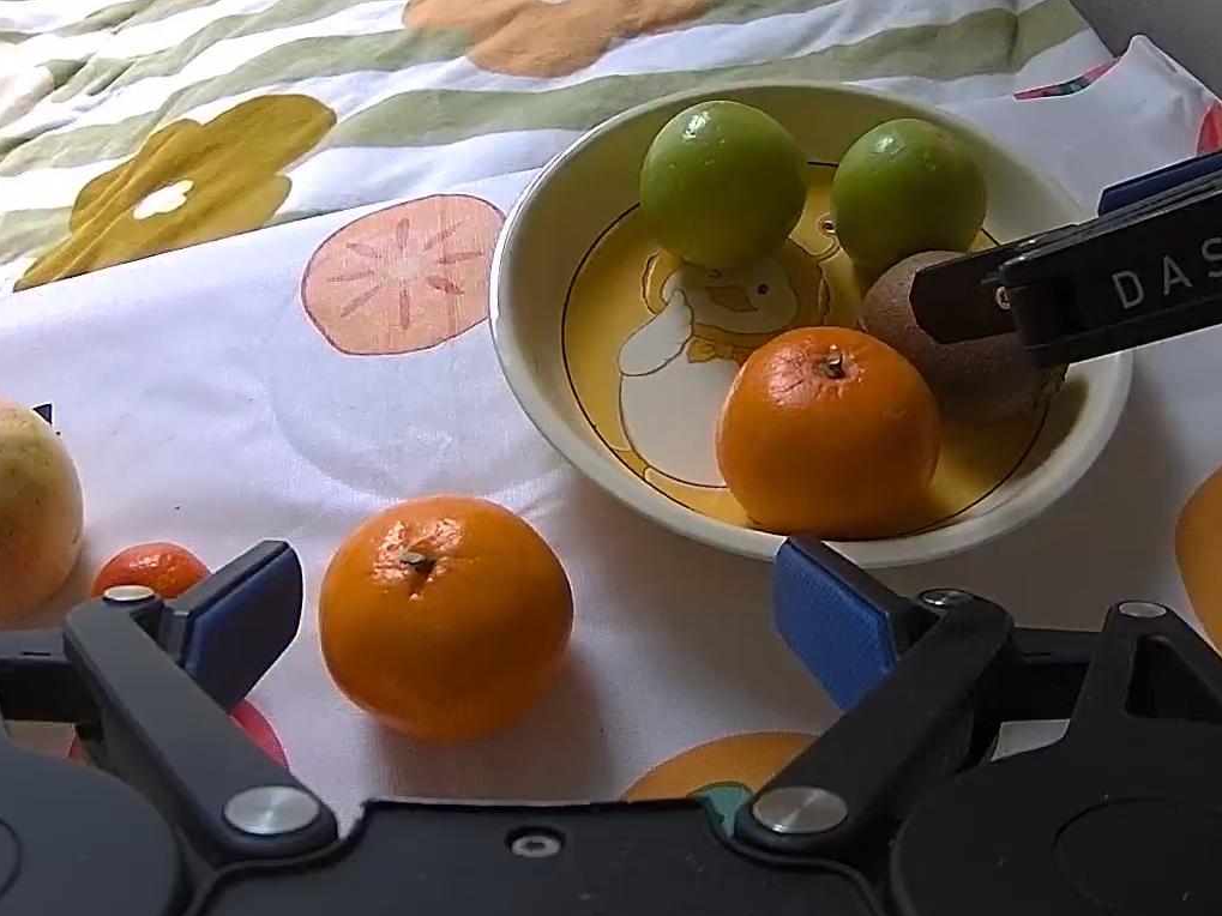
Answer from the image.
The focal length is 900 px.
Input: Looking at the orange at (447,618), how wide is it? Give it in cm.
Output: 5.9 cm
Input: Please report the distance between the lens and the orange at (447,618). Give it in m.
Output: 0.189 m
